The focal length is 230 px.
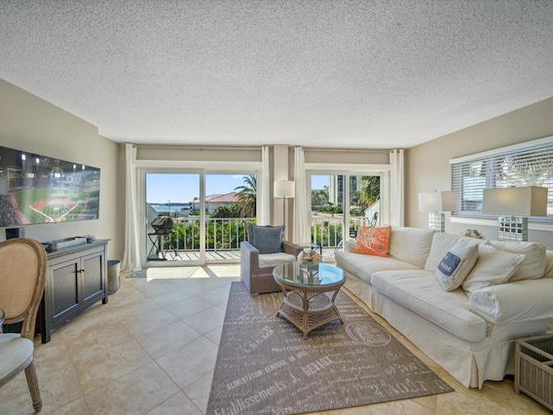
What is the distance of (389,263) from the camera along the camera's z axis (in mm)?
2850

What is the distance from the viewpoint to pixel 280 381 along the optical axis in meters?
1.59

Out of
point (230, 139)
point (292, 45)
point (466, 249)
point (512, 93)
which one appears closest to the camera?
point (292, 45)

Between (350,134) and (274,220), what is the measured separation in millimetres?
2053

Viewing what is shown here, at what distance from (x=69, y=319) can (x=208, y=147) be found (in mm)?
3184

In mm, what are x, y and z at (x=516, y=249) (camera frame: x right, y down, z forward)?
(1994, 353, 1937)

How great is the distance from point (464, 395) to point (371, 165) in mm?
3922

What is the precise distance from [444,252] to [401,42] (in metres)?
2.11

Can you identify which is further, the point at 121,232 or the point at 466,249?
the point at 121,232

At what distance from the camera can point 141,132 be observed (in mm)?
3636

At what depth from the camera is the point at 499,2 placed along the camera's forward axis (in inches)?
52.9

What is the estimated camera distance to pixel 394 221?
479 cm

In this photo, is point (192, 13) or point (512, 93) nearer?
point (192, 13)

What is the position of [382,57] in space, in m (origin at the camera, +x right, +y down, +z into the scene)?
(0.83, -1.17, 1.81)

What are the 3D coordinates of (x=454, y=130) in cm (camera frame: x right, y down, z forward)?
(279, -122, 366)

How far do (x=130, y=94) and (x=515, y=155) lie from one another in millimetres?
4585

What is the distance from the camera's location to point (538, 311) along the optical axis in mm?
1614

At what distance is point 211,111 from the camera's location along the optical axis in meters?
2.83

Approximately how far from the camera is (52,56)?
179 centimetres

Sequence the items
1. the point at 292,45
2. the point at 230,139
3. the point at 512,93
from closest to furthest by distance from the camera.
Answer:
the point at 292,45, the point at 512,93, the point at 230,139

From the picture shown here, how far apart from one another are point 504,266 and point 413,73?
174 cm

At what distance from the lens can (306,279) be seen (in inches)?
92.1

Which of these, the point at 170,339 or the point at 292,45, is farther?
the point at 170,339
